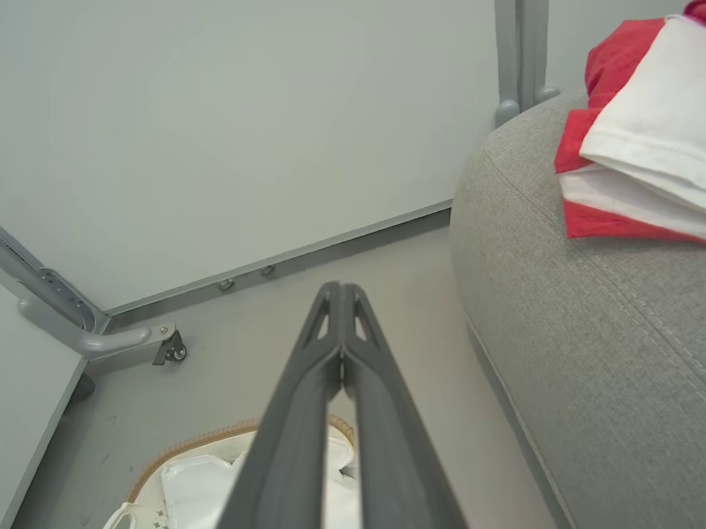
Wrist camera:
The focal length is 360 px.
Q: What is the range offset of the point at x=193, y=215 behind the point at x=515, y=472?
a) 17.5 inches b) 5.1 inches c) 9.4 inches
A: c
Q: What is the distance between the camera and the point at x=235, y=240?
a) 17.5 inches b) 10.7 inches c) 46.8 inches d) 28.7 inches
A: d
Q: The point at x=495, y=416 or the point at x=579, y=153, farther from camera?
a) the point at x=495, y=416 b) the point at x=579, y=153
A: a
Q: I need to know if the point at x=540, y=67 is closer than 49 inches to the camera.
a) Yes b) No
A: a
Q: Range to the point at x=546, y=246?
a) 19.7 inches b) 10.5 inches
A: b
